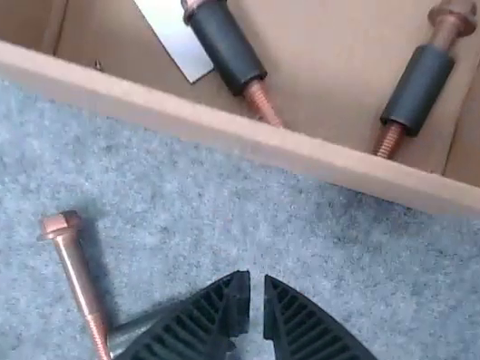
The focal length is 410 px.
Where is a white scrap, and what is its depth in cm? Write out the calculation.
Position in the image: (173, 33)
Edges: (161, 43), (187, 26)
Apparent size = √((187 - 161)² + (43 - 26)²) = 31 px
Real size ≈ 1.4 cm
Distance = focal length × real size / apparent size = 410 × 1.4 / 31 = 18.5 cm
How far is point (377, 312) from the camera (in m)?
0.191
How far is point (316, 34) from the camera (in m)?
0.184
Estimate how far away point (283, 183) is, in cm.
18.7
